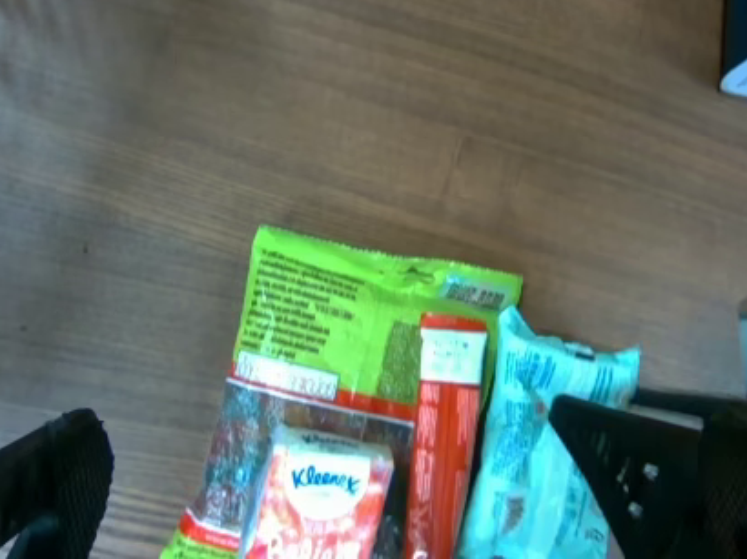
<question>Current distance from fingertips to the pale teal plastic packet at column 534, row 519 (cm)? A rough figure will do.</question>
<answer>23 centimetres</answer>
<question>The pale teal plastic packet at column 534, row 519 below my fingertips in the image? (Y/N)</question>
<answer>Y</answer>
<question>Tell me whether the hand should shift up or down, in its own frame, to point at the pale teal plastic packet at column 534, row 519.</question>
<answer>down</answer>
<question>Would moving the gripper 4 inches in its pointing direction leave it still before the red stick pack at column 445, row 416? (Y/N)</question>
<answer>Y</answer>
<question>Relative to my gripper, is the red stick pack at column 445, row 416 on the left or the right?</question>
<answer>right</answer>
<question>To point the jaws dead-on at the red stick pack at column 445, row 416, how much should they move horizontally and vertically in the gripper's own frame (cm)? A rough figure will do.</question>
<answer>right by 2 centimetres, down by 13 centimetres</answer>
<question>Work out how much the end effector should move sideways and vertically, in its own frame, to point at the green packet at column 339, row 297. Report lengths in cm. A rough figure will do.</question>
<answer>left by 3 centimetres, down by 8 centimetres</answer>
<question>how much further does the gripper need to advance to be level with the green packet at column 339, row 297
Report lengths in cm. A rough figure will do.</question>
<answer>17 centimetres</answer>
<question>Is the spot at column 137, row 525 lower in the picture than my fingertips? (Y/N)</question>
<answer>Y</answer>
